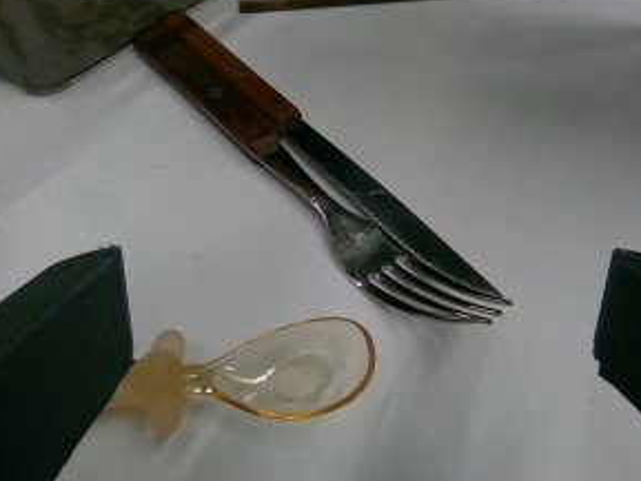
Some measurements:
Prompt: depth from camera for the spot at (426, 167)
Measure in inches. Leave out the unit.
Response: 8.0

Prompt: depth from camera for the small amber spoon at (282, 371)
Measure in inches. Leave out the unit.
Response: 5.4

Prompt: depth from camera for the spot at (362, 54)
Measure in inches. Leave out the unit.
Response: 10.0

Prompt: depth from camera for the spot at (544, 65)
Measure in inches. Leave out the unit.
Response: 10.6

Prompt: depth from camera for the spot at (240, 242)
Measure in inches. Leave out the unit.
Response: 6.6

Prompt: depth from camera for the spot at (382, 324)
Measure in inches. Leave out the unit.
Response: 6.0

